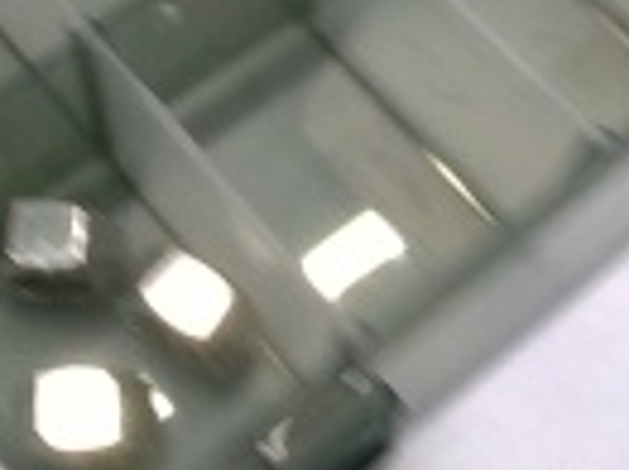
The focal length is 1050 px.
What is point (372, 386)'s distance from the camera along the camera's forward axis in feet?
0.498

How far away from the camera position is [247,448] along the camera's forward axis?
0.459ft

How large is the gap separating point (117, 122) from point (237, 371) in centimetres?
4.8

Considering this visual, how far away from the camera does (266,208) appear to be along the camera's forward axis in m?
0.195

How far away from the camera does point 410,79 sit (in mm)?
196

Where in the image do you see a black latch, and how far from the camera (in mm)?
(324, 467), 155 mm

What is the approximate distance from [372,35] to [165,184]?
0.157ft

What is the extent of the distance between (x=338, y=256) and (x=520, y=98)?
43mm

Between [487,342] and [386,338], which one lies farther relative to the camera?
[487,342]

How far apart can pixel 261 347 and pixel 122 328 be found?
0.99 inches

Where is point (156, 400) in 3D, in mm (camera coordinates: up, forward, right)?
(-29, 179, -28)

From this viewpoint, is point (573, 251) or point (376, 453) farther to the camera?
point (573, 251)

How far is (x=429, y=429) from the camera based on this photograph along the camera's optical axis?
0.597 ft

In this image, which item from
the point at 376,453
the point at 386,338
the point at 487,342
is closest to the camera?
the point at 386,338

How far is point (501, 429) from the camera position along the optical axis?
18.3cm

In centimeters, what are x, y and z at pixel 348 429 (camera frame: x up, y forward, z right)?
(-2.9, 15.3, 0.5)

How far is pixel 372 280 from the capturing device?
19.1 cm

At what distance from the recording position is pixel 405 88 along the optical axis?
199mm

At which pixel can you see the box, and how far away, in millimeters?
[247,35], 202 millimeters
